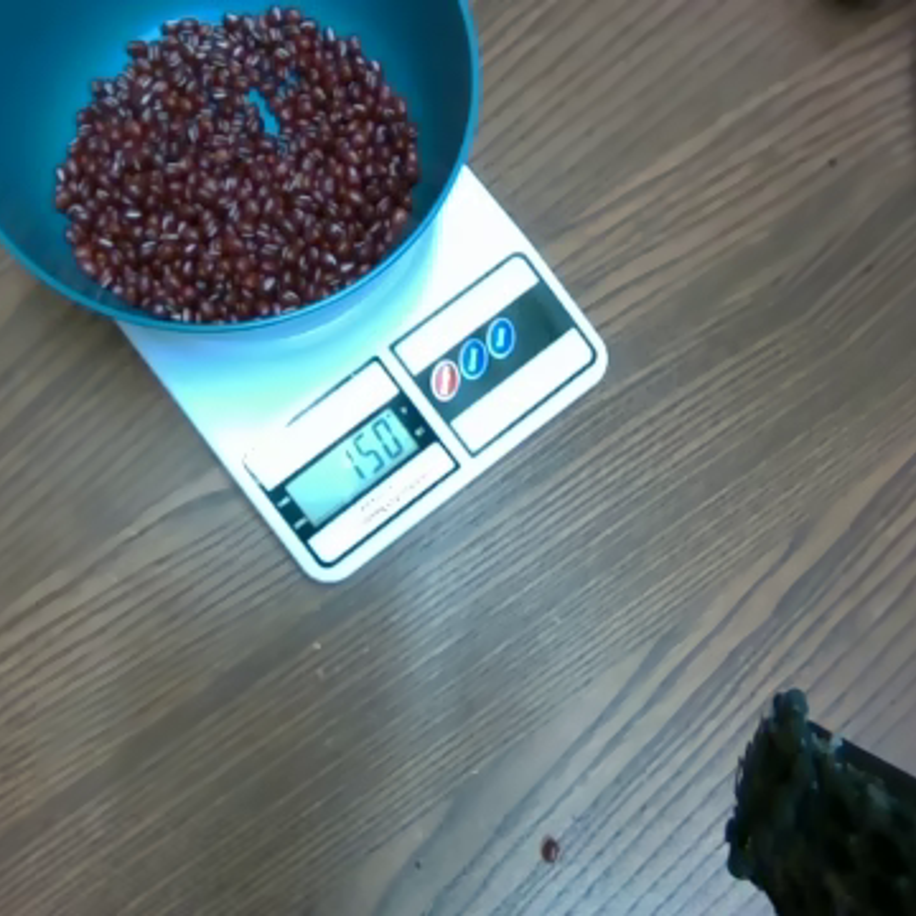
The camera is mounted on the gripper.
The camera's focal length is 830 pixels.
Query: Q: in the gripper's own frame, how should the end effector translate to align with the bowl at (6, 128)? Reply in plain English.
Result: The offset is 123 mm to the left and 50 mm up.
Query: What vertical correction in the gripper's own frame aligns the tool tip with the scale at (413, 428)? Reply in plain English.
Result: The gripper's vertical error to the scale at (413, 428), expressed in its own frame, is 63 mm down.
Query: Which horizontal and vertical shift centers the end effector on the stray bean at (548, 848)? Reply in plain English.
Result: Shift 73 mm to the right and 211 mm down.
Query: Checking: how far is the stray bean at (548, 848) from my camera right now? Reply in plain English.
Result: I'd say 328 mm.
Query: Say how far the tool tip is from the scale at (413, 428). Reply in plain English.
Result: Roughly 241 mm.
